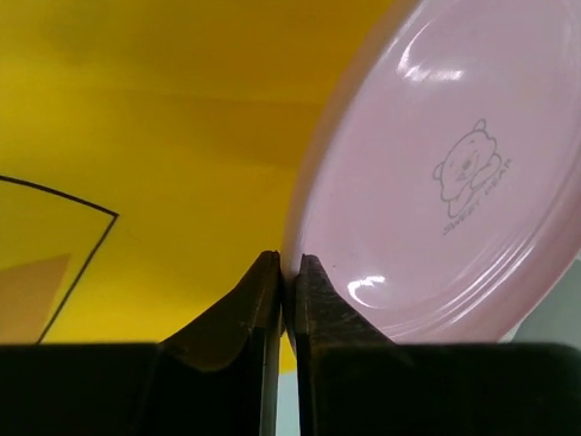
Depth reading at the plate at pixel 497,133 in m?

0.18

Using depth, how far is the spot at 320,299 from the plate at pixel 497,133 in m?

0.12

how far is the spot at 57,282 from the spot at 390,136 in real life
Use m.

0.16

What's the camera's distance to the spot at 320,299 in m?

0.10

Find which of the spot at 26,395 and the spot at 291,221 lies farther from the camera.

spot at 291,221

